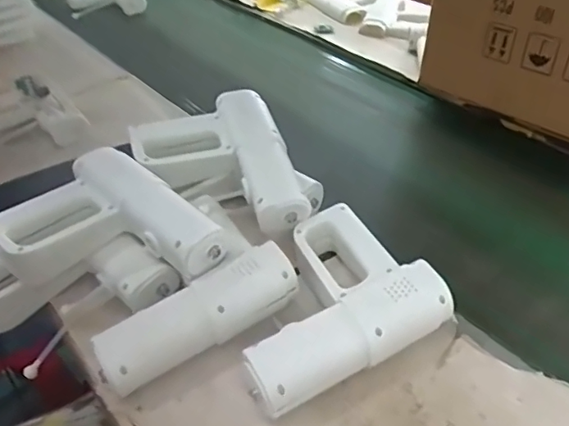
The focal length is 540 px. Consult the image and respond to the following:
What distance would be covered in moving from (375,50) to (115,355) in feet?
3.240

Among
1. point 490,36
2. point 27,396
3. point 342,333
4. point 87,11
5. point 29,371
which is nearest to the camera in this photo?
point 342,333

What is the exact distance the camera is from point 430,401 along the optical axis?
19.90 inches

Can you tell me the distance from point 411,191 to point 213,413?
0.431 m

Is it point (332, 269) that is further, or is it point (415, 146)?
point (415, 146)

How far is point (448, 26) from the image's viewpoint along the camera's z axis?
890 millimetres

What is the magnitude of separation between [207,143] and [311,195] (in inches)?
6.21

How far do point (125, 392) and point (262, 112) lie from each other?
0.385 meters

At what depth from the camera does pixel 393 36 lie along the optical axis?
50.29 inches

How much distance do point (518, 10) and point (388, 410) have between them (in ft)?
2.003

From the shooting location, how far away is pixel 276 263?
0.572 metres

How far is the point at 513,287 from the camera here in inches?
25.08

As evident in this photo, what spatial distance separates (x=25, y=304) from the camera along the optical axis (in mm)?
619

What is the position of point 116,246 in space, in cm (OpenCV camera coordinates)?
(-19.5, 3.9, 63.0)

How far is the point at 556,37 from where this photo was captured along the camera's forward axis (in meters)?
0.757

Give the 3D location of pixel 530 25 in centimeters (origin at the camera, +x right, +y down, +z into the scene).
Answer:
(35.3, -26.9, 78.0)

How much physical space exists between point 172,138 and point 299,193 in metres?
0.194

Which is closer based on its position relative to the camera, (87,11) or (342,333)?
(342,333)

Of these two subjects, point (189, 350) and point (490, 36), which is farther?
point (490, 36)

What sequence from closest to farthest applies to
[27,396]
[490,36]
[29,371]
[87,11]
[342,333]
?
1. [342,333]
2. [29,371]
3. [490,36]
4. [27,396]
5. [87,11]

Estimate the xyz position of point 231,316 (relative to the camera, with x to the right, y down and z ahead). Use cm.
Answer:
(-5.4, 10.5, 55.0)

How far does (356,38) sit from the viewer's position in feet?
4.298

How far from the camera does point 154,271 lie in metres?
0.597
